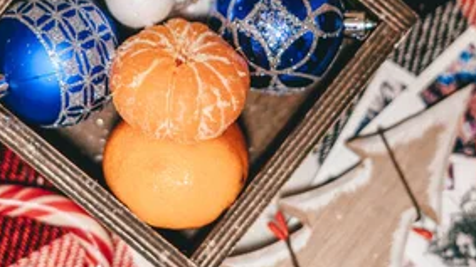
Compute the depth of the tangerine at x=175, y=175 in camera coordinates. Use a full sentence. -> Seen from the camera, the tangerine at x=175, y=175 lies at a depth of 0.518 m.
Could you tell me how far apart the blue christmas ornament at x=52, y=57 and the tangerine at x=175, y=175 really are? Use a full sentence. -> A straight line from the blue christmas ornament at x=52, y=57 to the tangerine at x=175, y=175 would be 0.073 m long.
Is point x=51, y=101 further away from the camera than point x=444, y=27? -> No
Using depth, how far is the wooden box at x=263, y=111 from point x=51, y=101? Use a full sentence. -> Measured point to point, the wooden box at x=263, y=111 and point x=51, y=101 are 0.113 m apart.
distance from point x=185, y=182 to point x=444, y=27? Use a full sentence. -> In the real scene, point x=185, y=182 and point x=444, y=27 are separated by 0.168 m, point to point.
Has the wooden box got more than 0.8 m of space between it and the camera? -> No
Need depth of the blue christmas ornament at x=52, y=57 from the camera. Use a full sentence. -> The camera sees the blue christmas ornament at x=52, y=57 at a depth of 0.518 m.
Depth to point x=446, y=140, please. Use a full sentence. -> The estimated depth of point x=446, y=140 from the camera is 0.590 m.
